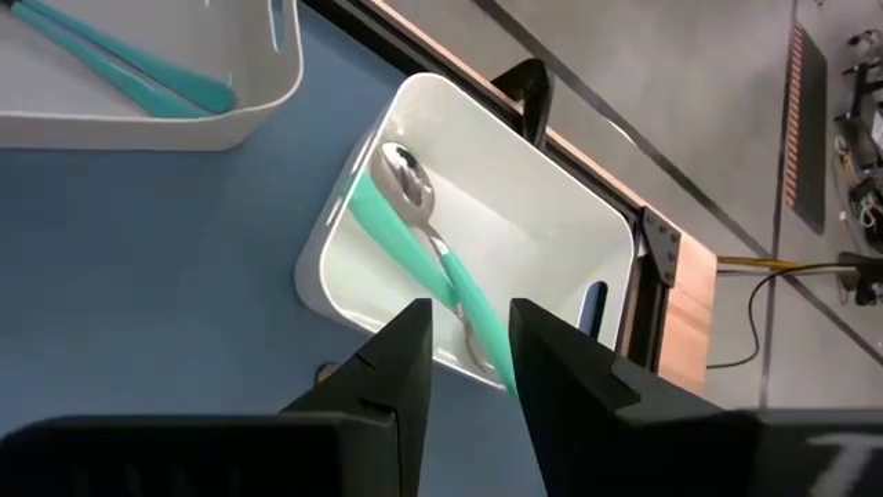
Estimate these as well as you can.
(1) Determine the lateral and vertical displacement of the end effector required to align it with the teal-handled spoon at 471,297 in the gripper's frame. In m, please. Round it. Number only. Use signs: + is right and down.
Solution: 0.01, 0.07
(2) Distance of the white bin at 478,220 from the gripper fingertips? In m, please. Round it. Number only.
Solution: 0.23
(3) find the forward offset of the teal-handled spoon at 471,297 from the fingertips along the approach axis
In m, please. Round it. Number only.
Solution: 0.16
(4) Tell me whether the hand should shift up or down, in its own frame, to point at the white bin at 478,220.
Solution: down
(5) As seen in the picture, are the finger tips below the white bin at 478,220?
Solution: yes
